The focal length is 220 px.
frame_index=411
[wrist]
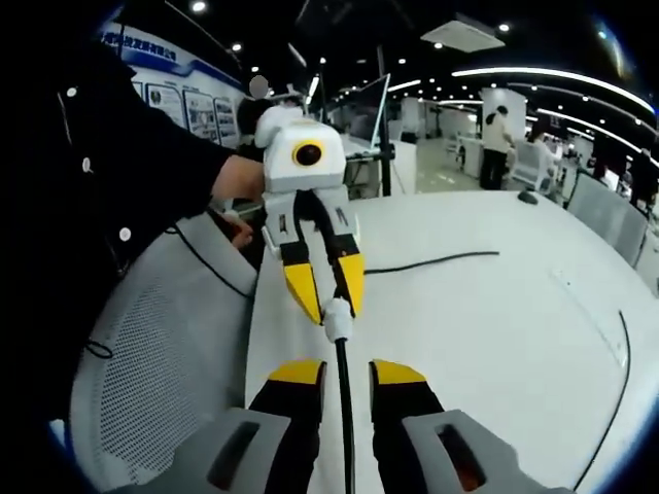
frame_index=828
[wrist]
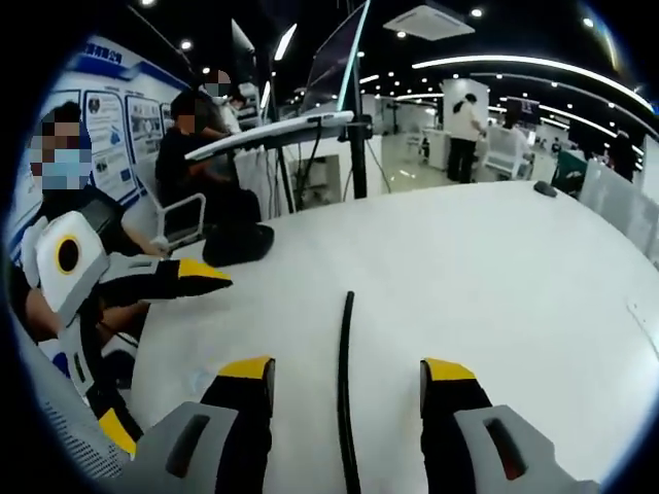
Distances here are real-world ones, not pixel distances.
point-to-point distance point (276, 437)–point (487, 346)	16.0 centimeters.
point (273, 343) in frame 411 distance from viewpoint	26.1 centimeters.
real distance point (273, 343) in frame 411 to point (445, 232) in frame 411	41.9 centimeters.
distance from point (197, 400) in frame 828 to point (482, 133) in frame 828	356.8 centimeters.
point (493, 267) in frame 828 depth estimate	20.1 centimeters.
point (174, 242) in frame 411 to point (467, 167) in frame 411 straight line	450.9 centimeters.
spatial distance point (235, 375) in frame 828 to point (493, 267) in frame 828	25.7 centimeters.
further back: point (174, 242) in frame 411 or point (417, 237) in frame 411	Point (417, 237) in frame 411.
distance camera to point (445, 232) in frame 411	45.4 centimeters.
